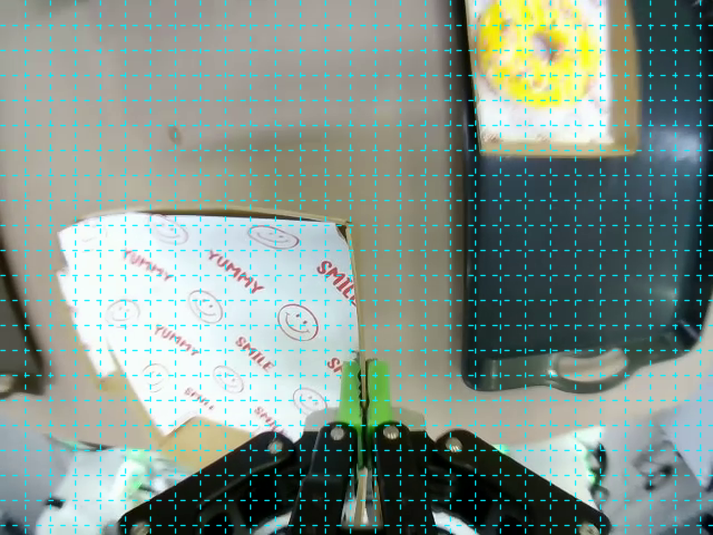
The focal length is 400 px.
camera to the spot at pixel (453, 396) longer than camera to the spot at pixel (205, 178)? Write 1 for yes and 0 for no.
1
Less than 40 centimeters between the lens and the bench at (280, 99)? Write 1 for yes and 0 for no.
1
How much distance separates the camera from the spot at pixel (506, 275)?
It's 33.0 centimeters away.
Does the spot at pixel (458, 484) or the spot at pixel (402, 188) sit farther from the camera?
Farther: the spot at pixel (402, 188)
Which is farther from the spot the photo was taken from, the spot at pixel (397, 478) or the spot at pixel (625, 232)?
The spot at pixel (625, 232) is further.
